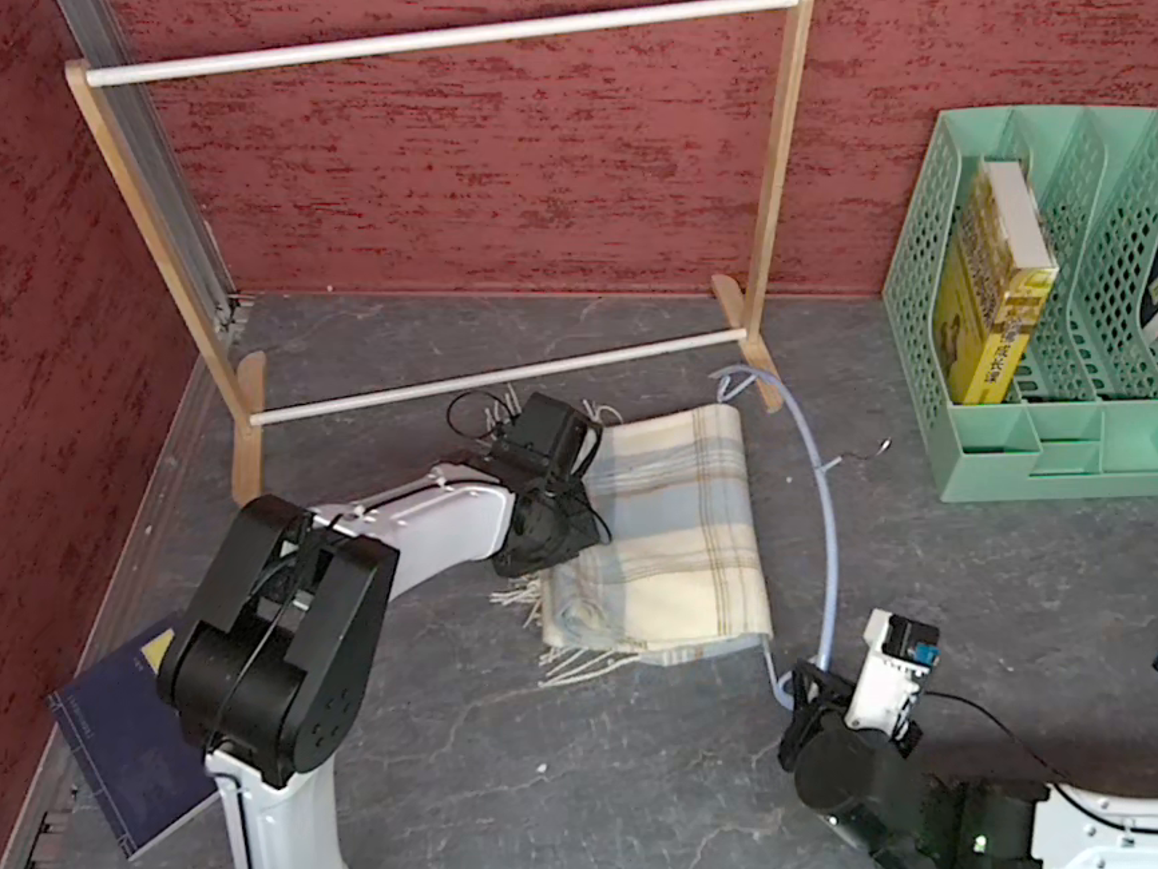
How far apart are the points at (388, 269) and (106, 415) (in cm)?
37.2
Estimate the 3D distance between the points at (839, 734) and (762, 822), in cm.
24.6
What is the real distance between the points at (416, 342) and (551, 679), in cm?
47.5
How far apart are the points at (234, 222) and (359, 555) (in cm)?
79.5
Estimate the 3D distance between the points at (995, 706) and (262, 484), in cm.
77.9
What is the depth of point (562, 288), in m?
1.272
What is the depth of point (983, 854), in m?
0.601
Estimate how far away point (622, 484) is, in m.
1.013
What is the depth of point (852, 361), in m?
1.179
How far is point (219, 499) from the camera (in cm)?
104.5
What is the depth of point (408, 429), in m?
1.111
